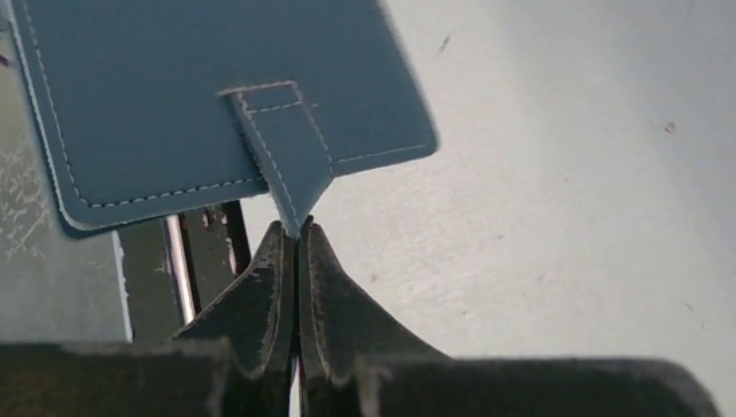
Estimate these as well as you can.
Is it the surface at [461, 256] or the surface at [244, 338] that's farther from the camera?
Answer:
Of the surface at [461, 256] and the surface at [244, 338], the one sitting further away is the surface at [461, 256].
How much distance separates the camera from the surface at [284, 65], in m?
Answer:
The surface at [284, 65] sits 0.146 m from the camera.
I'd like the distance from the camera to the surface at [453, 256]. (in m)
Answer:
From where the picture was taken, the surface at [453, 256] is about 0.306 m away.
How much depth separates the surface at [707, 138] from the surface at [19, 235], in m?
Answer:
In this image, the surface at [19, 235] is behind the surface at [707, 138] by roughly 0.293 m.
